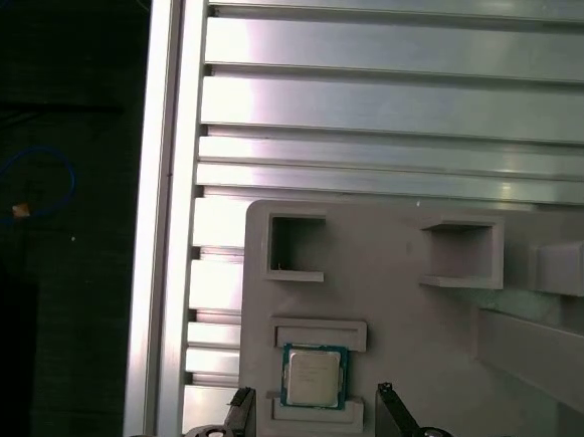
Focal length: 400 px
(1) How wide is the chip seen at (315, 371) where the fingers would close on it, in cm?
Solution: 3.7 cm
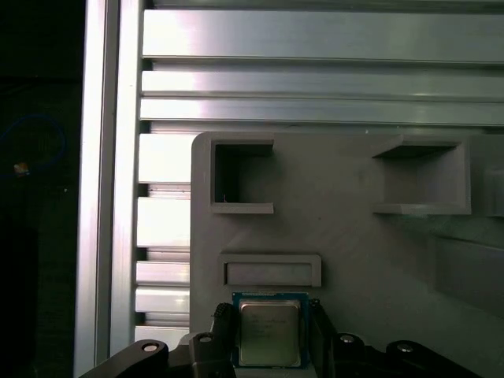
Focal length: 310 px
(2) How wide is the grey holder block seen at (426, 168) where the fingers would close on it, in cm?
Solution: 4.6 cm
